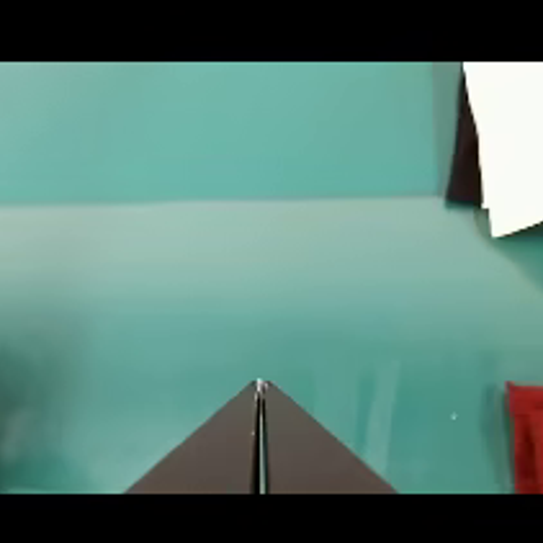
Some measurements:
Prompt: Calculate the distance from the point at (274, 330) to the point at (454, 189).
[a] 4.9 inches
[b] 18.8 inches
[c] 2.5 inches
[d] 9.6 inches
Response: d

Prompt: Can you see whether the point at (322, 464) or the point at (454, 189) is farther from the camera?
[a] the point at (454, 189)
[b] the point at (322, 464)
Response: a

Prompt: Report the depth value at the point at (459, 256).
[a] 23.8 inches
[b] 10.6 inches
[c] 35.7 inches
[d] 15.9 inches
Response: a

